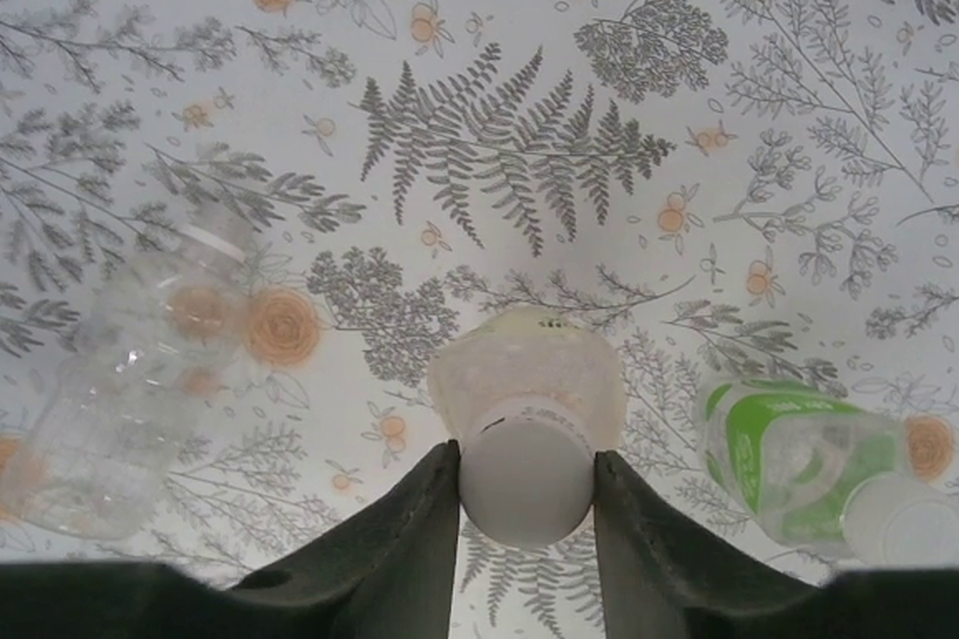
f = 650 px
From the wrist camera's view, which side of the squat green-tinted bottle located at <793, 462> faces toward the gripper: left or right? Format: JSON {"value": "left"}
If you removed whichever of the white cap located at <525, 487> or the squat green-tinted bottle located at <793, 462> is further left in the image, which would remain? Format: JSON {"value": "the squat green-tinted bottle"}
